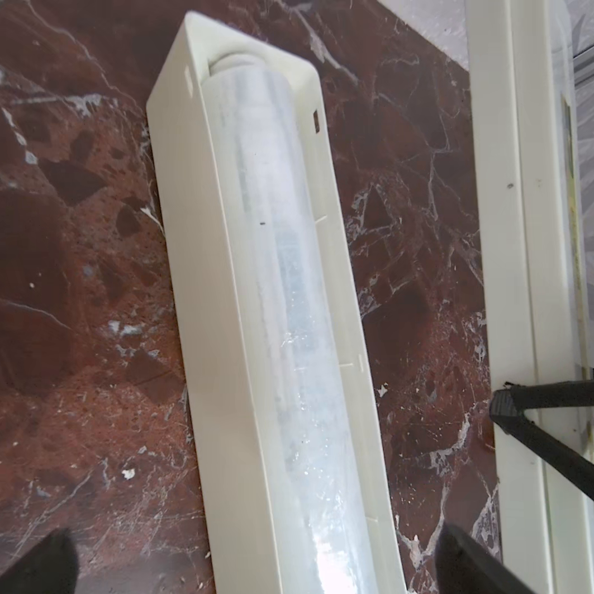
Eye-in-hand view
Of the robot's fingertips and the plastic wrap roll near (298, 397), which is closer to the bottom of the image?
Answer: the robot's fingertips
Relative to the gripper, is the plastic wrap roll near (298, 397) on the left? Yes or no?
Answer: no
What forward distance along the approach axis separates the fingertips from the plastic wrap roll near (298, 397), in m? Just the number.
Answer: 0.080
